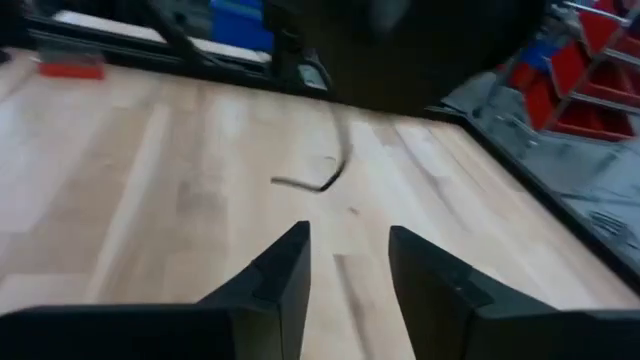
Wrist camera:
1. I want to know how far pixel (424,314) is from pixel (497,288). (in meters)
about 0.02 metres
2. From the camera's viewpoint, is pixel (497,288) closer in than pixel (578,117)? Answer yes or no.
yes
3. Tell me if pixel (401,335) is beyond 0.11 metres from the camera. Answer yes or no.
yes
